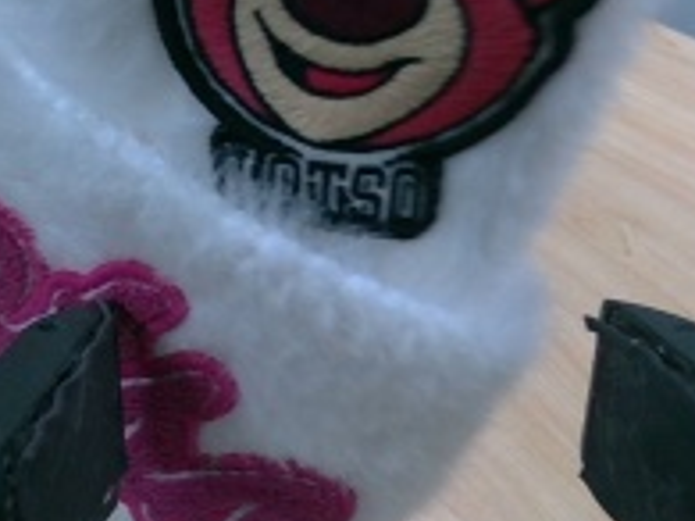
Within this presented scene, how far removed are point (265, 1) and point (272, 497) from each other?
80 mm

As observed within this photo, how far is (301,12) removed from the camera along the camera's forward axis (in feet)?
0.354

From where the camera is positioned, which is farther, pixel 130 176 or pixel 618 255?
pixel 618 255

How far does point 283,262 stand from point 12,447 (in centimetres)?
5.7

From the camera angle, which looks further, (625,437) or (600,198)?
(600,198)

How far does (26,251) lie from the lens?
129 mm

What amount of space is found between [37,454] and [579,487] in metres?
0.237

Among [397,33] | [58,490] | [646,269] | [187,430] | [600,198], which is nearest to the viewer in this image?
[58,490]

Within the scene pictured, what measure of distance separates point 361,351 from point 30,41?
0.070 metres

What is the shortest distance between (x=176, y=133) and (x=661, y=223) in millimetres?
306

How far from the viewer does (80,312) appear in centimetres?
9.5

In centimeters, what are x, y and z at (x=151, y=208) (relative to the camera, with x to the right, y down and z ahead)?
(-3.1, -0.8, 11.9)

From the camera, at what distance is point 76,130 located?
0.390 ft

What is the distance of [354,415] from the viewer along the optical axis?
0.401 ft

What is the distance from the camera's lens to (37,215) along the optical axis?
0.126m

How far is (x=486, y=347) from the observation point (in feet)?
0.382

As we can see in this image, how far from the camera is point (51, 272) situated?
0.422 feet

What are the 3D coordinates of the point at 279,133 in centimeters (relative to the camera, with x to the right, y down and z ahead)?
(-1.0, -1.8, 11.5)

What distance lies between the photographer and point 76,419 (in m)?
0.081

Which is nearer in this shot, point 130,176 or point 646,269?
point 130,176

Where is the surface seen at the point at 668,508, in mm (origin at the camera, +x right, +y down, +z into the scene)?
(34, 27, 85)

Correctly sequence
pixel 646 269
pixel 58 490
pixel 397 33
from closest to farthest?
1. pixel 58 490
2. pixel 397 33
3. pixel 646 269
